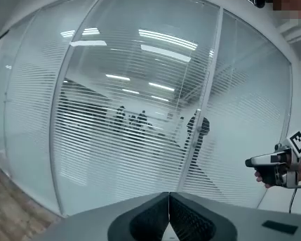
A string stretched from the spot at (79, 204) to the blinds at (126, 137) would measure 82.0 centimetres.
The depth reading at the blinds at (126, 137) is 69.1 centimetres.
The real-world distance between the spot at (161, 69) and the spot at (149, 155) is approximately 58.1 centimetres.
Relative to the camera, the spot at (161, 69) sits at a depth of 69.1 centimetres.
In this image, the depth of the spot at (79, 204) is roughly 70.8 centimetres.
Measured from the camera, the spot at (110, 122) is 69.8 centimetres away.
